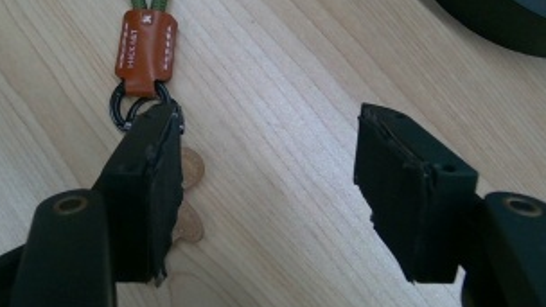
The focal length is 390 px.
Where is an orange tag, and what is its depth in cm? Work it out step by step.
Position in the image: (148, 35)
Opposite edges: (140, 95), (151, 9)
Apparent size = sqrt((151 - 140)^2 + (95 - 9)^2) = 87 px
Real size ≈ 4.0 cm
Distance = focal length * real size / apparent size = 390 * 4.0 / 87 = 17.9 cm
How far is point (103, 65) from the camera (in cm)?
18.5
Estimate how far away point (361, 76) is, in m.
0.18
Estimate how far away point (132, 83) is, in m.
0.17
